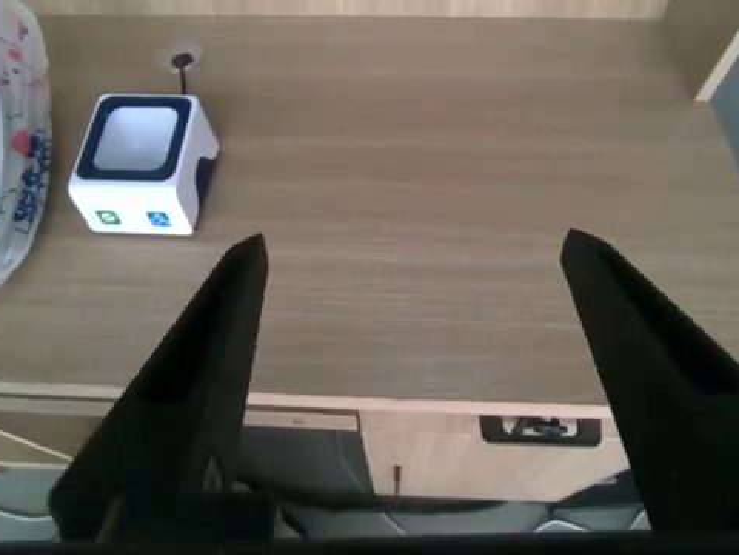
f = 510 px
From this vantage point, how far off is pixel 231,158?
0.499 m
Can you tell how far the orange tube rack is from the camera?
Not in view
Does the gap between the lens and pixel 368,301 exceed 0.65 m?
No
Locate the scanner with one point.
134,162
